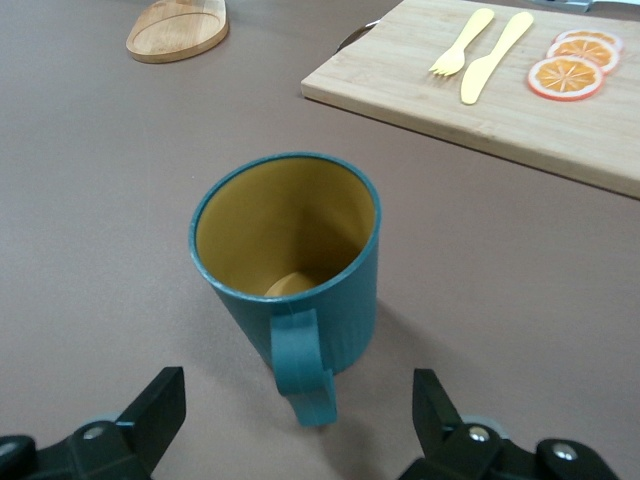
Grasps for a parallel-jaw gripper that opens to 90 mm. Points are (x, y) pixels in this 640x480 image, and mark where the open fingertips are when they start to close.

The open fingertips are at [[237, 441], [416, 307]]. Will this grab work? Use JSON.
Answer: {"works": false, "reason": "off_balance"}

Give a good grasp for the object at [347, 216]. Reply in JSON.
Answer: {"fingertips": [[230, 342], [395, 236]]}

